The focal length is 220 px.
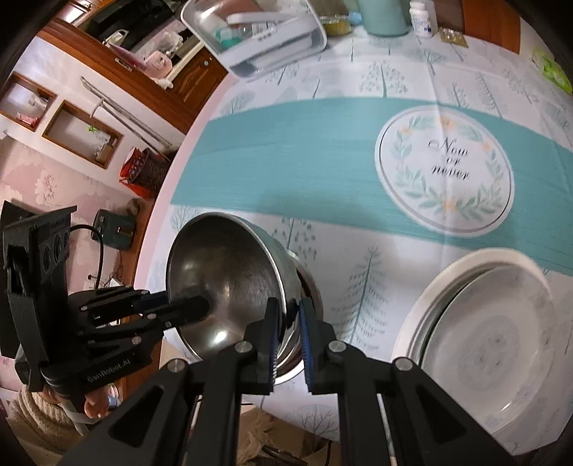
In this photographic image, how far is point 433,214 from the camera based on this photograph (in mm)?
200

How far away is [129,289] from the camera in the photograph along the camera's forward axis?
0.533ft

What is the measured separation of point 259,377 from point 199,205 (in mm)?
356

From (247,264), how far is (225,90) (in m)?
0.56

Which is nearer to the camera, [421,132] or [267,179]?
[421,132]

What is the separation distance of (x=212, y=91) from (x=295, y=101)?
131.0 centimetres

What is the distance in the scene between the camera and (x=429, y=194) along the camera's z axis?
0.21 m

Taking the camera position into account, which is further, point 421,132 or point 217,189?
point 217,189

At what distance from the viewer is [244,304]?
158 millimetres

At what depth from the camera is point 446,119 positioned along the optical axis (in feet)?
0.69

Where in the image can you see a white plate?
(494, 341)

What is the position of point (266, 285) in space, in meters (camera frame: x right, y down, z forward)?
(-0.014, 0.027, 0.151)

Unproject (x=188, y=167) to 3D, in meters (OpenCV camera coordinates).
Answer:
(-0.218, -0.173, 0.423)

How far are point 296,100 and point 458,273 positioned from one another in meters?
0.37

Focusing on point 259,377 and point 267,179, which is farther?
point 267,179

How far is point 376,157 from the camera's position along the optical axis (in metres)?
0.24

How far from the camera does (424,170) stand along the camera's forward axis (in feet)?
0.70

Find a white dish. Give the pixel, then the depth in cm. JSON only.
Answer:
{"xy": [415, 323], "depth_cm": 17.0}

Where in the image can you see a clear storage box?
(258,36)

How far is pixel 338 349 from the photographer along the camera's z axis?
0.247 ft
